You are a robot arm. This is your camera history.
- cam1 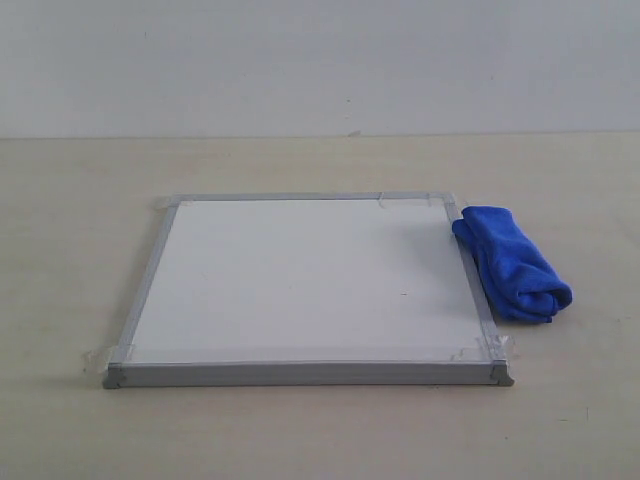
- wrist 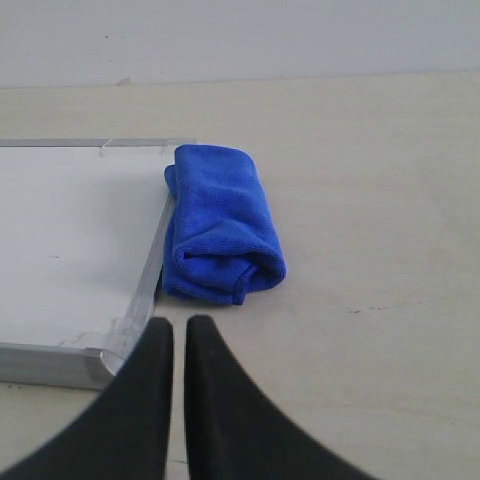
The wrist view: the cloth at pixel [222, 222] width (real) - 0.082 metres.
